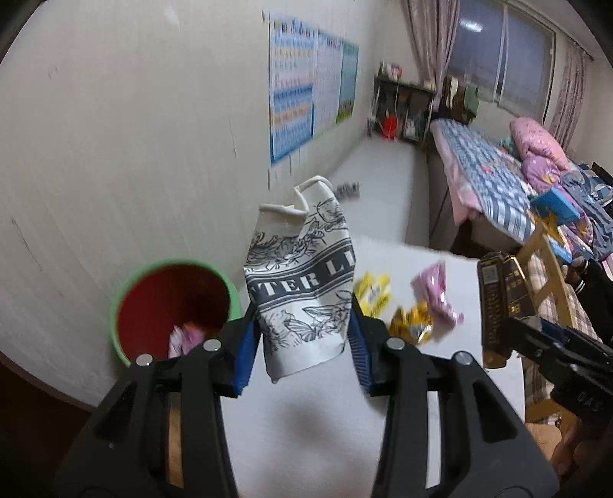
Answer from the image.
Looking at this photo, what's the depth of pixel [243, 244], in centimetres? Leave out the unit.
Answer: 88
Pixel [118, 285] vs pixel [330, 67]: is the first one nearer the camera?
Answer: yes
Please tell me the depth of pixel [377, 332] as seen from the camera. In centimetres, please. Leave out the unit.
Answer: 9
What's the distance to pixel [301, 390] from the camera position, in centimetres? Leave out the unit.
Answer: 28
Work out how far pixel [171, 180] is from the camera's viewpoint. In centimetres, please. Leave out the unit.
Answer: 47
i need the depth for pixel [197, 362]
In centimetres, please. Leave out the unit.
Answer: 7
